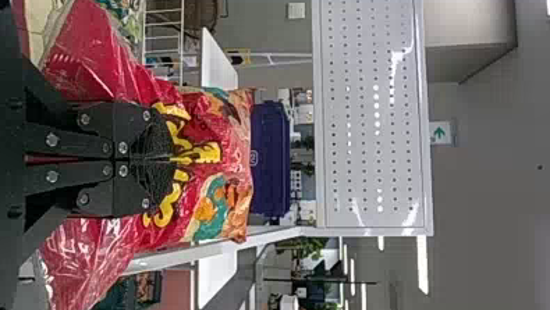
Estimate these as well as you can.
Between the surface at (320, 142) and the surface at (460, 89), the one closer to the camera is the surface at (320, 142).
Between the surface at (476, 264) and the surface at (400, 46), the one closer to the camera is the surface at (400, 46).
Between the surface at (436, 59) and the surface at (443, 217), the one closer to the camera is the surface at (436, 59).
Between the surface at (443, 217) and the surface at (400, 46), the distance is 3.01 meters.
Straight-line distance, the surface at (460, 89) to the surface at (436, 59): 0.72 meters.
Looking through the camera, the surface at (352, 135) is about 0.52 meters away.
